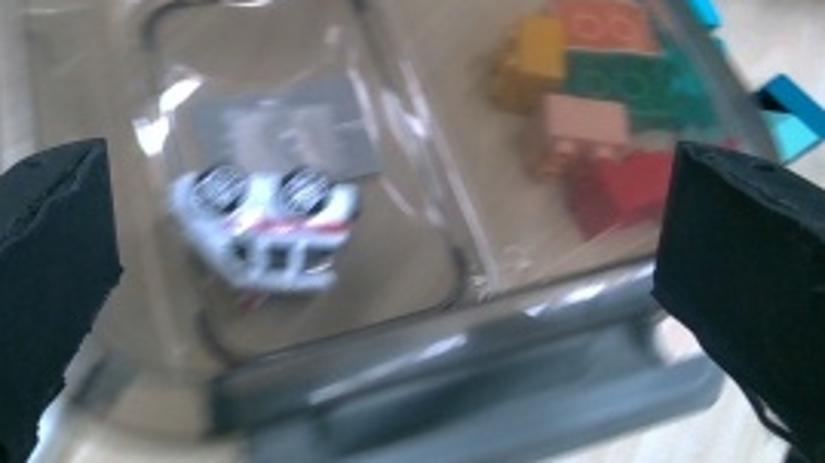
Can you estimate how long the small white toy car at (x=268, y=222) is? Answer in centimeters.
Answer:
about 5.6cm
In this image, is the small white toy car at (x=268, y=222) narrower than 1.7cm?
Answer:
no
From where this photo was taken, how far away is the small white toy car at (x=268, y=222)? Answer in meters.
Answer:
about 0.221m
